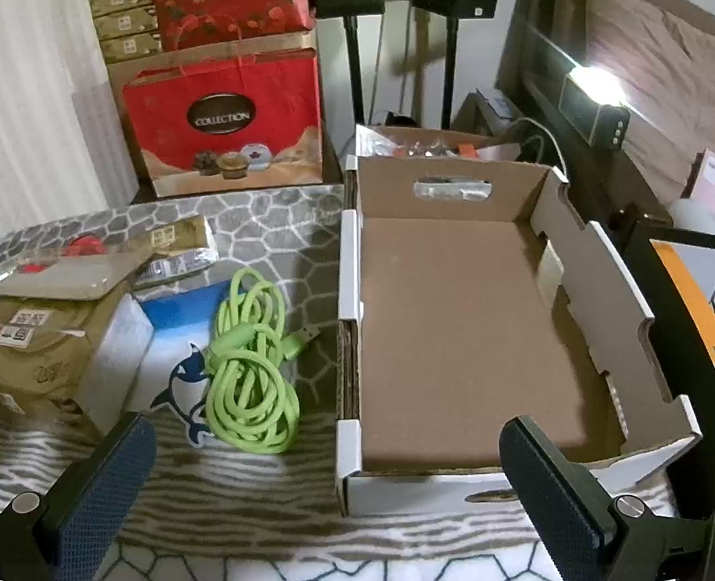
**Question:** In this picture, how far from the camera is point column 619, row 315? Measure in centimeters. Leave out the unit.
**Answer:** 22.1

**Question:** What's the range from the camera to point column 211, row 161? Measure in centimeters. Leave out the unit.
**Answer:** 67.7

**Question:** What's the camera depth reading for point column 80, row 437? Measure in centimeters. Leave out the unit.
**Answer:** 20.7

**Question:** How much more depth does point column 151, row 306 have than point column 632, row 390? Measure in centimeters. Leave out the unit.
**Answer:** 8.2

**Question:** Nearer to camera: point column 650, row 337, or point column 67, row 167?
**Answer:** point column 650, row 337

